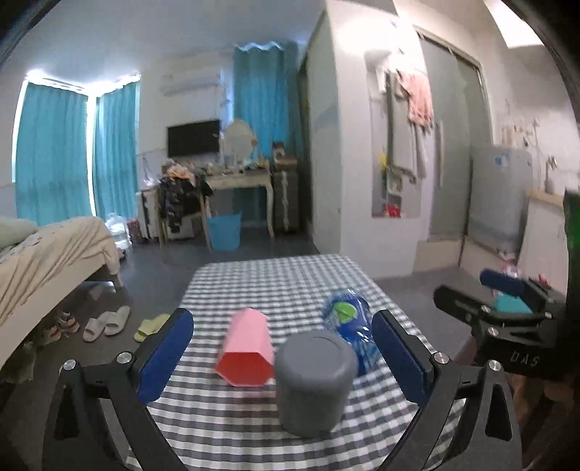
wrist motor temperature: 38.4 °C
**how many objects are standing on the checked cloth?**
three

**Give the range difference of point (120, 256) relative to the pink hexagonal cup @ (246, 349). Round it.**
1.7 metres

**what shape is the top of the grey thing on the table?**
It's round.

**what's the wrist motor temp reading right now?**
38.4 °C

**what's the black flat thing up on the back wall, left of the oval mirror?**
It looks like a TV or monitor screen.

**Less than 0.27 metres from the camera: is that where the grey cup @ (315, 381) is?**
yes

